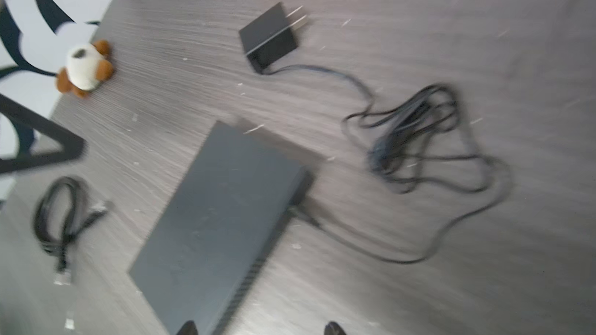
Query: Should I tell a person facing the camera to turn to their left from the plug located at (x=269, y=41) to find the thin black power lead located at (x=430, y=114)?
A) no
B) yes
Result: B) yes
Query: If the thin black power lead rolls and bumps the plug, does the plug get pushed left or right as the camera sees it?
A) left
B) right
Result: A) left
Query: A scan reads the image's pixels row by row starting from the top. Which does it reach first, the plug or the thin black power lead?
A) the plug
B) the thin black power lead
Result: A) the plug
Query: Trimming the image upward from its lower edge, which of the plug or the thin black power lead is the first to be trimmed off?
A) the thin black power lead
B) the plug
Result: A) the thin black power lead
